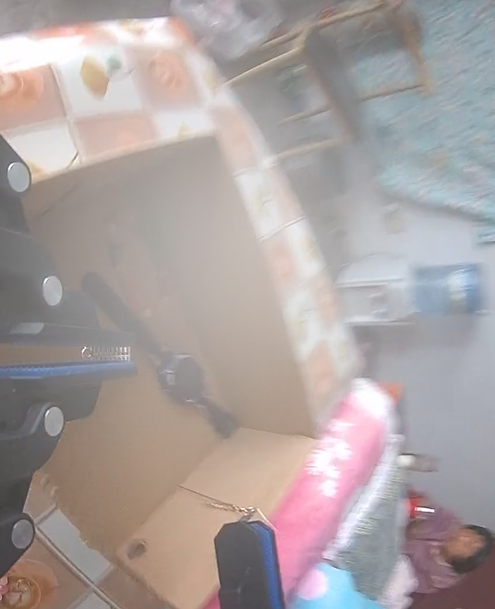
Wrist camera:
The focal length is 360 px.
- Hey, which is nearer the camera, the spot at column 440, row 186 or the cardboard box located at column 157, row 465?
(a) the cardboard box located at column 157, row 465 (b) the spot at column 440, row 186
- (a)
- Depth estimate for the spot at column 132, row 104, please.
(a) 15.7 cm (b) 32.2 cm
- (b)
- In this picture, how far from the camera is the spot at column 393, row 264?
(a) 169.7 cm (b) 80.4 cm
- (a)
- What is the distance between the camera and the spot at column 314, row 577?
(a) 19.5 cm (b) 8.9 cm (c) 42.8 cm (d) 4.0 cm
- (c)
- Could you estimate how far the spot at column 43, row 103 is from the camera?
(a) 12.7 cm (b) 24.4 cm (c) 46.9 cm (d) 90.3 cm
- (b)
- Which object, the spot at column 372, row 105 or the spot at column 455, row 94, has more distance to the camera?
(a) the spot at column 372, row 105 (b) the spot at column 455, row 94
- (a)
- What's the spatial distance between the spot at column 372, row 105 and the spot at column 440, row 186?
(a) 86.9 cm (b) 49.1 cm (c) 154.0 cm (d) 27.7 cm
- (b)
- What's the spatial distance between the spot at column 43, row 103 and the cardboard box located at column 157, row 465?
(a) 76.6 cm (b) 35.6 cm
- (b)
